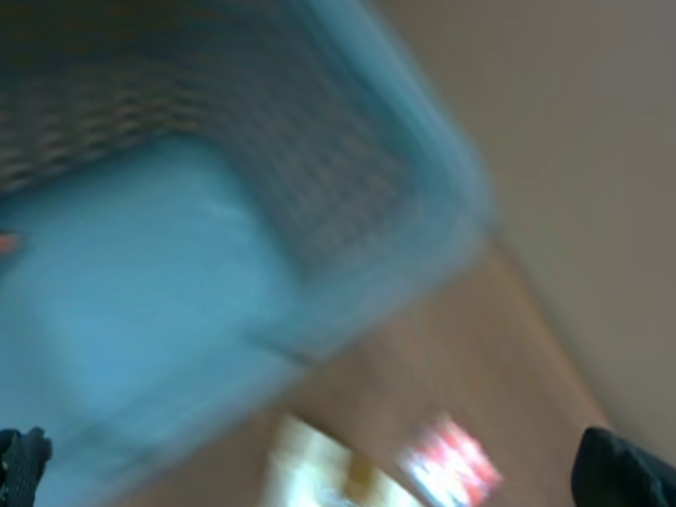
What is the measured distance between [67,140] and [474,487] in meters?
0.54

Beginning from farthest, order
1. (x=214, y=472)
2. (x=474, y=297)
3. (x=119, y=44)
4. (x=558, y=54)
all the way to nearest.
(x=474, y=297)
(x=558, y=54)
(x=214, y=472)
(x=119, y=44)

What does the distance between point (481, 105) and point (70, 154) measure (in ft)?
1.46

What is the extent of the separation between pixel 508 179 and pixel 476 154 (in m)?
0.05

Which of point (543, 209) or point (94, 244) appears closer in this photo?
point (94, 244)

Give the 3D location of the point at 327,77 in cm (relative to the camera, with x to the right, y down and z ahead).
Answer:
(-0.7, -11.5, 35.9)

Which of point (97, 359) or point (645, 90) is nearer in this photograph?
point (97, 359)

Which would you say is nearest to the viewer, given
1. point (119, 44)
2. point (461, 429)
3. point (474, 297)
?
point (119, 44)

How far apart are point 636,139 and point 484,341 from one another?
0.27 m

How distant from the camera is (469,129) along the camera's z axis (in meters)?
0.66

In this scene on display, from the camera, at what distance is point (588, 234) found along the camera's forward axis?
603mm

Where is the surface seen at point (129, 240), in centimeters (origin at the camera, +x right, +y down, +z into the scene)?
(-20.2, -1.2, 51.2)

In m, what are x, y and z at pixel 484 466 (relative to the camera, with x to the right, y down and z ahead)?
(0.161, 0.235, 0.599)

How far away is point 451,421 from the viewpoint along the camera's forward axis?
0.60m

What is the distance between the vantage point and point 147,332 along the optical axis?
0.48 m

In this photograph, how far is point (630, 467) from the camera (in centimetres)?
8.1

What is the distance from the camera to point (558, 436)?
64.8cm

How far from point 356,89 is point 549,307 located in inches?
18.08

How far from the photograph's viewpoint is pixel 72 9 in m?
0.38

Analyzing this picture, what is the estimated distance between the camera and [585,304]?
0.65m

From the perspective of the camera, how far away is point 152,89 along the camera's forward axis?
1.633 feet

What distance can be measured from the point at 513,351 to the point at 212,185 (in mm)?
409

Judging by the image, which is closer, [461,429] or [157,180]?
[157,180]
